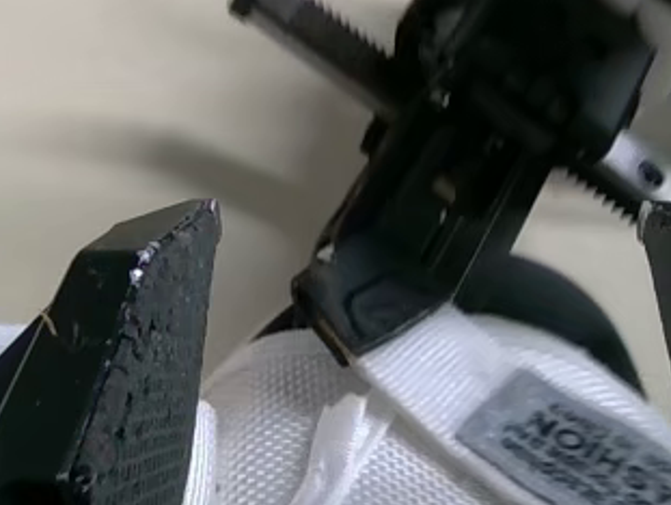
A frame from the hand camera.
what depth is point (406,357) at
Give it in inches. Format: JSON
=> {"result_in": 5.7}
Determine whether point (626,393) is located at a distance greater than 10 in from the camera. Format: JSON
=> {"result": false}
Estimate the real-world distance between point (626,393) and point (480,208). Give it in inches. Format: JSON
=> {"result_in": 1.7}
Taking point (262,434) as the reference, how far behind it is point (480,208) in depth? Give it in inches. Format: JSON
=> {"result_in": 1.4}
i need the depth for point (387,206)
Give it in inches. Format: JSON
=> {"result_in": 6.5}
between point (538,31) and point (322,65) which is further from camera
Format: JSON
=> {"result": "point (322,65)"}
